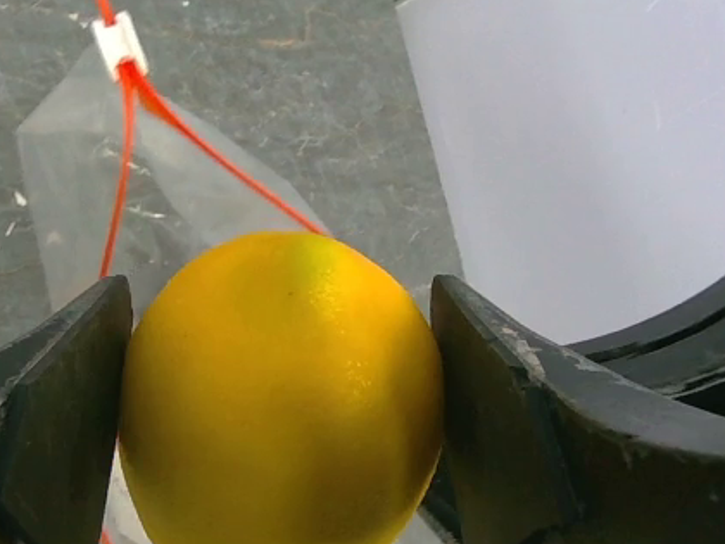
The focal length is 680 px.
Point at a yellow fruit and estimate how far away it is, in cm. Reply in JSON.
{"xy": [283, 398], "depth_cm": 10.5}
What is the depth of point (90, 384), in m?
0.11
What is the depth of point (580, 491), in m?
0.07
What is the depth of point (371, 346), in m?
0.11
